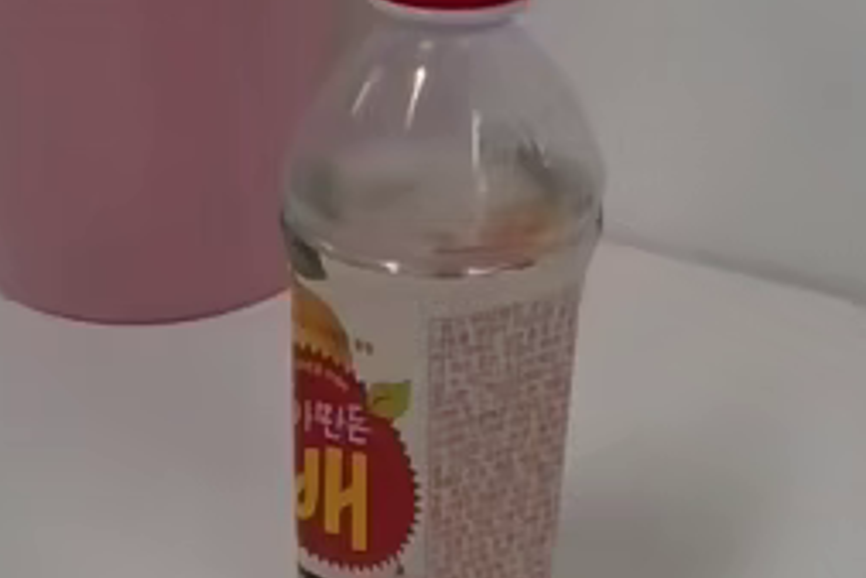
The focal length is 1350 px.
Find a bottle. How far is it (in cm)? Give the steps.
Pixel: (443, 220)
Edges: (296, 312), (576, 312)
Apparent span = 576 − 296 = 280 px
True span ≈ 5.8 cm
Distance = focal length × true span / apparent span = 1350 × 5.8 / 280 = 28.0 cm
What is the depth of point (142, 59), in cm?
46.2
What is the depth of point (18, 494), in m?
0.42
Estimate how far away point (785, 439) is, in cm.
44.7
